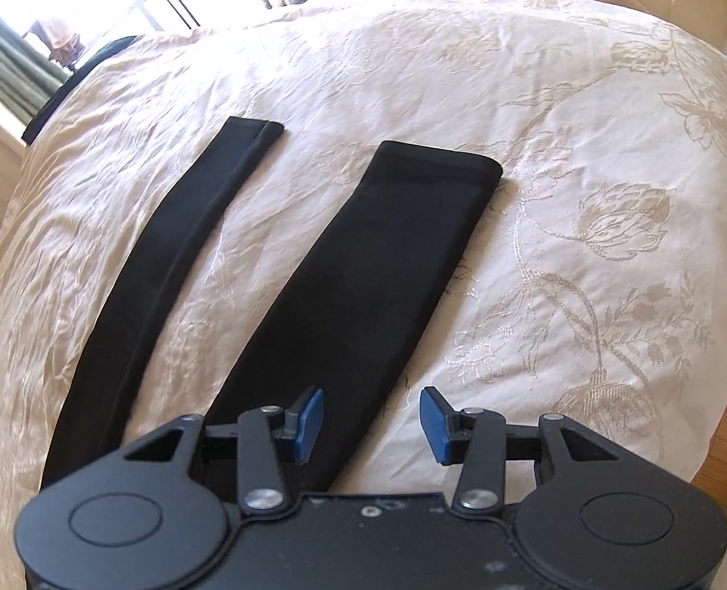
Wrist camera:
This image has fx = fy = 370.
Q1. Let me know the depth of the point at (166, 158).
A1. 388 millimetres

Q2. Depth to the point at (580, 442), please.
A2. 71 millimetres

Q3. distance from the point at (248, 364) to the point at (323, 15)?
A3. 506 millimetres

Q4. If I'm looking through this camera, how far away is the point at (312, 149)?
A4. 288 millimetres

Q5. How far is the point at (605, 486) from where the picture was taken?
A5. 50 millimetres

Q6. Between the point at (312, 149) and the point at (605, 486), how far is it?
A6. 298 millimetres

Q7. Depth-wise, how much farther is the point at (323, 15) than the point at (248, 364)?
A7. 202 millimetres

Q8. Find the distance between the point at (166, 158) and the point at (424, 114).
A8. 326 millimetres

